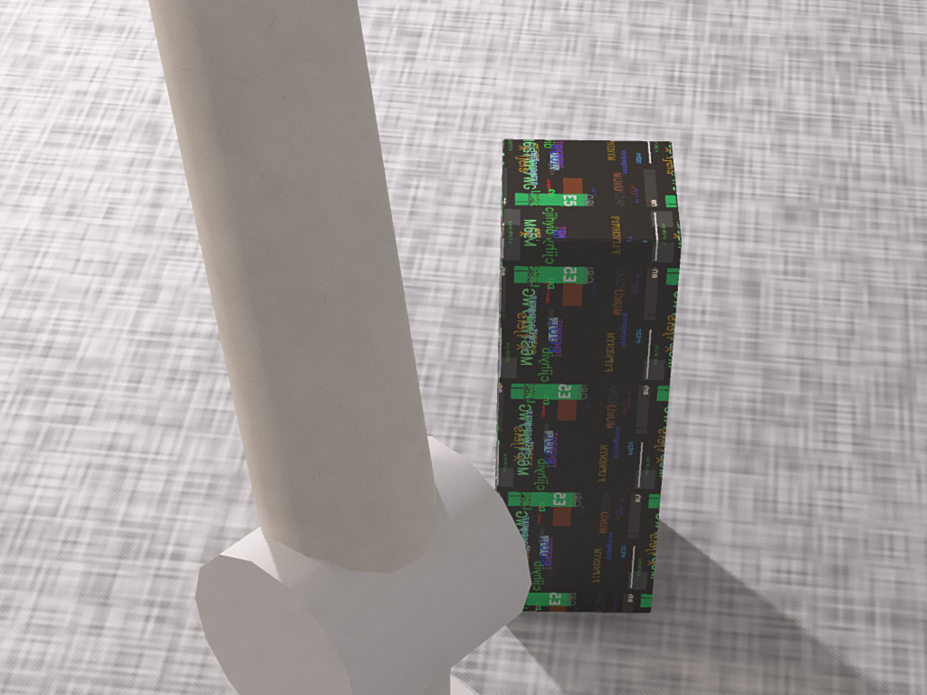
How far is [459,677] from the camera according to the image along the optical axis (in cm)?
101.3

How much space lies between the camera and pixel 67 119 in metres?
1.362

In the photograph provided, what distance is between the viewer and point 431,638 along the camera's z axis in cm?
84.4

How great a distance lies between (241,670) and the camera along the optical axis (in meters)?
0.873

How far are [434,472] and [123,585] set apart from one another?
0.249m

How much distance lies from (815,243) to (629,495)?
1.057ft

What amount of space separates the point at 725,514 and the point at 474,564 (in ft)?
0.889

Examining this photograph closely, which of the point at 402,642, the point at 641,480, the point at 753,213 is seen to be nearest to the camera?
the point at 402,642

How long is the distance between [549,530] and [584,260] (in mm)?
150

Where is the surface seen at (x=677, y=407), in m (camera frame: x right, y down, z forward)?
(0.109, 0.031, 1.159)

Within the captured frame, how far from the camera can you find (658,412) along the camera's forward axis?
3.175 feet

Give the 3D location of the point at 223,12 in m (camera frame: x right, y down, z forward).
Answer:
(-0.075, -0.105, 0.714)

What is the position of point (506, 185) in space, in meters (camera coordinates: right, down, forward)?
(0.018, -0.067, 0.940)

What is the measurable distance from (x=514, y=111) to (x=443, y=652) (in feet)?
1.908

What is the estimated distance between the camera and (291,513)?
0.821 metres

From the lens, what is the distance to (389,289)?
790 millimetres

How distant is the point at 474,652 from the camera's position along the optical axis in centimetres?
102.5

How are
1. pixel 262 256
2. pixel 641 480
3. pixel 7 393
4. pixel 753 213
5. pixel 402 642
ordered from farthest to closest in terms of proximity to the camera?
pixel 753 213 → pixel 7 393 → pixel 641 480 → pixel 402 642 → pixel 262 256

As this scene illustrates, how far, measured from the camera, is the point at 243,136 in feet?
2.419

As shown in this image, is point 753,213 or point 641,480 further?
point 753,213

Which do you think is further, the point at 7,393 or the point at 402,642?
the point at 7,393

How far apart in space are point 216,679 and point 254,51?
1.248 feet

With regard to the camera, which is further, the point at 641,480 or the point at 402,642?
the point at 641,480
